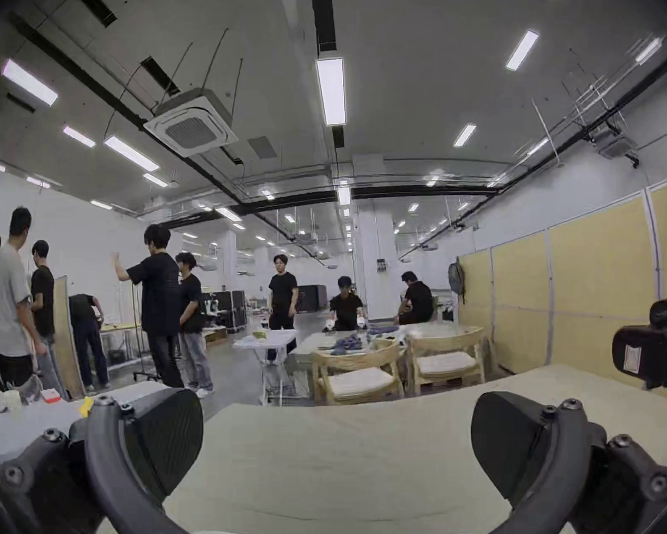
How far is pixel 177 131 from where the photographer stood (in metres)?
2.488

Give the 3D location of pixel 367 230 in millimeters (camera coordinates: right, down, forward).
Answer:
(1033, -1097, 7143)

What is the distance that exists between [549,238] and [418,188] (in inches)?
217.81

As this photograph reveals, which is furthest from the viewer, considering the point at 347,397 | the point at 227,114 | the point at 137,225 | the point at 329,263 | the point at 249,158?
the point at 329,263

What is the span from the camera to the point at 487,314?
8.114 feet

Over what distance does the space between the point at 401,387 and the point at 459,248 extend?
2725mm

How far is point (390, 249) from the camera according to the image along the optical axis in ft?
22.960

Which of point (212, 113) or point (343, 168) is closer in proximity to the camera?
point (212, 113)

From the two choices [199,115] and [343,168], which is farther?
[343,168]

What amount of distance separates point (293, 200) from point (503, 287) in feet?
19.307

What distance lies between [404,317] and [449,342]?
7.537ft

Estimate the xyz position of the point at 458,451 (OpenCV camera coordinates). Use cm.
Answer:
(42.3, 62.8, 57.7)

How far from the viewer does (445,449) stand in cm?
61.2

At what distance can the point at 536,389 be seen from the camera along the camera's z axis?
0.798 m

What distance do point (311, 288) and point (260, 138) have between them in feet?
18.067

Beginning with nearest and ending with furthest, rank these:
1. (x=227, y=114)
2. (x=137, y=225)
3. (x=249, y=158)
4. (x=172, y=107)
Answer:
1. (x=172, y=107)
2. (x=227, y=114)
3. (x=137, y=225)
4. (x=249, y=158)

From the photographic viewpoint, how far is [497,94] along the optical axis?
381.4 cm

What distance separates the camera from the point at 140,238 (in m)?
4.742

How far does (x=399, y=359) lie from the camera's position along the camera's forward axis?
6.505 feet

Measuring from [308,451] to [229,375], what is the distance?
9.227 feet

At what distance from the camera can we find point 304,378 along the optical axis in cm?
223.3

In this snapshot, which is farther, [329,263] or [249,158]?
[329,263]

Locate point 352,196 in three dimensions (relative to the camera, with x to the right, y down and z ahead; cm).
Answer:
(51.9, -198.9, 653.9)
